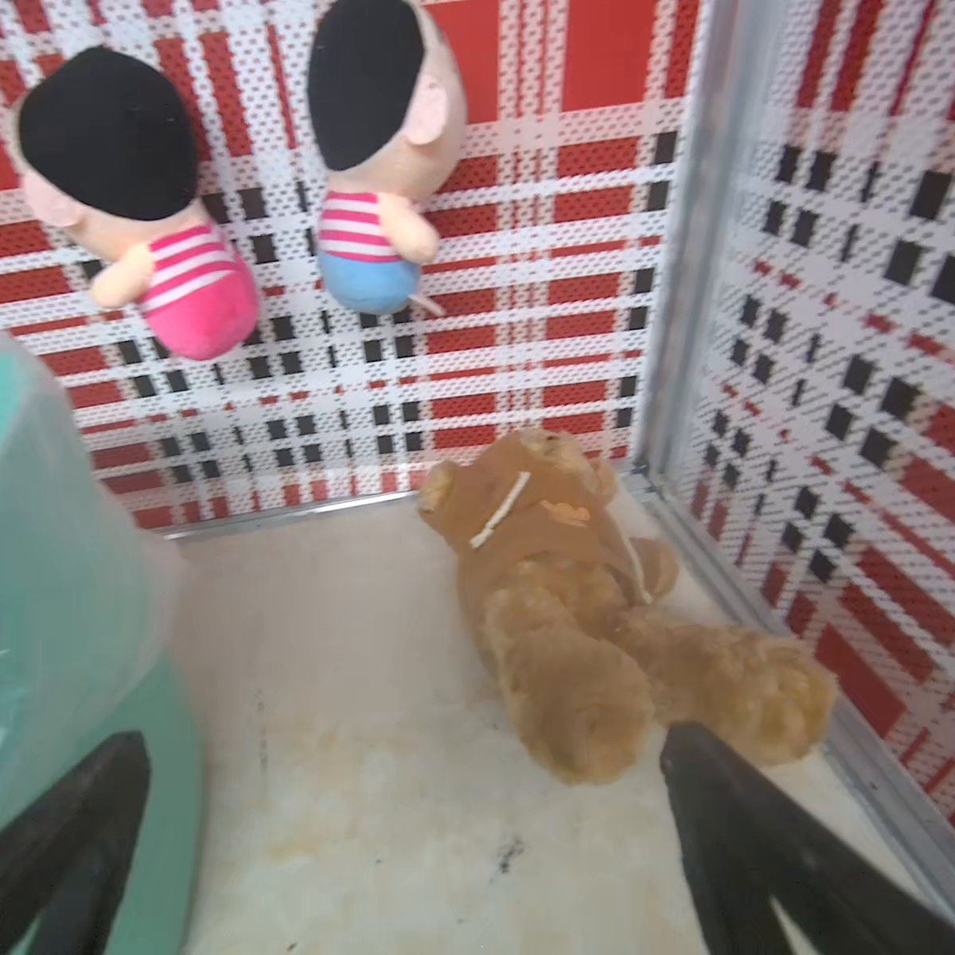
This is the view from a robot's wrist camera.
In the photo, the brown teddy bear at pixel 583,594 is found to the right of the gripper.
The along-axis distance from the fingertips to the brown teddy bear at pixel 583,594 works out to 20.6 cm.
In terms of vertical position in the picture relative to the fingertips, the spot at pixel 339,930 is further down.
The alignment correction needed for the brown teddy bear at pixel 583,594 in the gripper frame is 11.3 cm right and 12.7 cm down.
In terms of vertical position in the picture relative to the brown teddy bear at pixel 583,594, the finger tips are further down.
